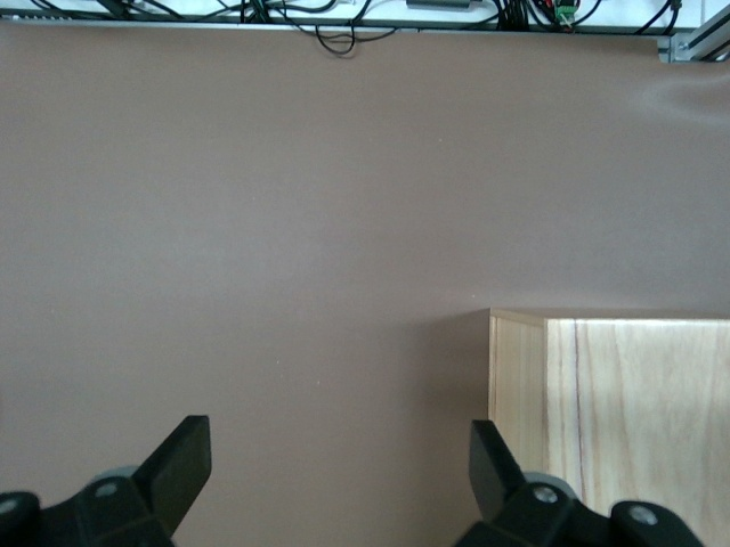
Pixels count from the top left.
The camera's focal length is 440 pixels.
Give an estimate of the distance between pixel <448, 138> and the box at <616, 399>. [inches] Approximately 16.4 in.
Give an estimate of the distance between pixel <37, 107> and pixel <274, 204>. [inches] Approximately 15.3 in.
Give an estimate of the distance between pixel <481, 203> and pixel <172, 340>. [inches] Approximately 19.7 in.
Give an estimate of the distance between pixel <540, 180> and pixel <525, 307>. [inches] Approximately 7.4 in.
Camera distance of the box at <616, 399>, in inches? Approximately 17.1 in.
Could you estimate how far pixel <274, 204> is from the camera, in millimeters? Approximately 656 mm.
